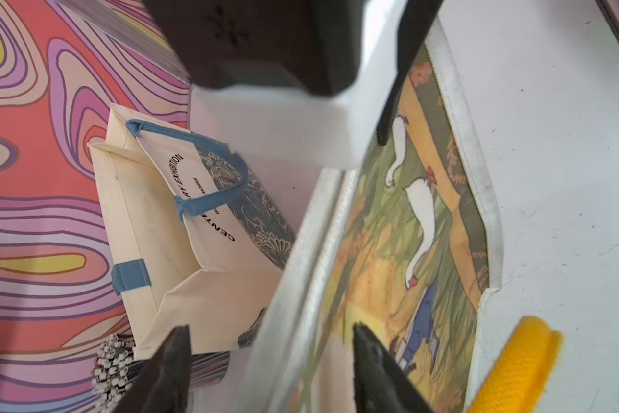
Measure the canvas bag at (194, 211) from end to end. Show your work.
True size ≈ 28.5 cm
Opposite edges: (179, 128), (219, 351)
Apparent size = √((219 − 179)² + (351 − 128)²) = 227 px
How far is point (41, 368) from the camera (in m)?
0.484
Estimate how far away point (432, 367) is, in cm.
23.9
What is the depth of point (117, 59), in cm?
71.6
